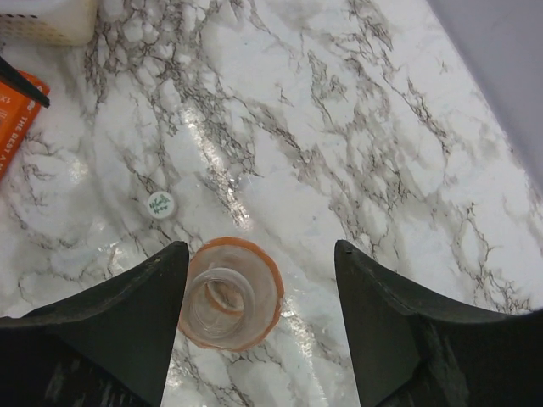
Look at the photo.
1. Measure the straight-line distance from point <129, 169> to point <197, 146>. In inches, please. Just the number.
3.0
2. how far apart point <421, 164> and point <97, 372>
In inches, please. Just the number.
15.0
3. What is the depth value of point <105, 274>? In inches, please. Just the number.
13.5
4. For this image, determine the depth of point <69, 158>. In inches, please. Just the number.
14.2
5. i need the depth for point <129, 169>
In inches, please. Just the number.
14.2
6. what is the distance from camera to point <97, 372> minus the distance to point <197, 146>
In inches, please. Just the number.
-11.7
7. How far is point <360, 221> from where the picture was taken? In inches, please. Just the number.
14.4
